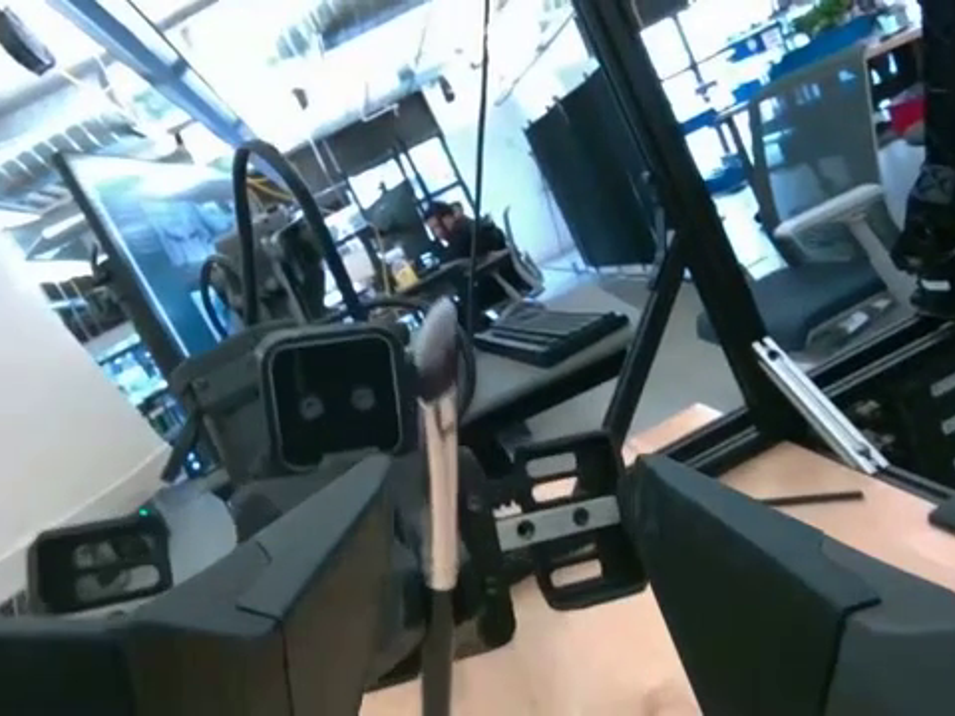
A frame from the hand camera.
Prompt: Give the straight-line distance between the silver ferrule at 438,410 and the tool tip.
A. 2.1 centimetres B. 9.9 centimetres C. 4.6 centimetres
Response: A

